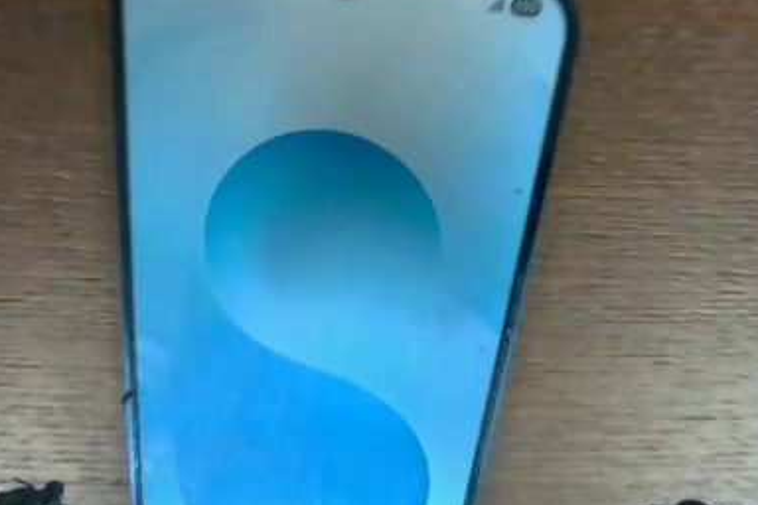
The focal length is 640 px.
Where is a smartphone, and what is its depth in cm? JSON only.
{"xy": [340, 83], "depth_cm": 10.8}
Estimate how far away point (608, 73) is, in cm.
11.4
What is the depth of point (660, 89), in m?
0.12
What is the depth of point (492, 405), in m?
0.14
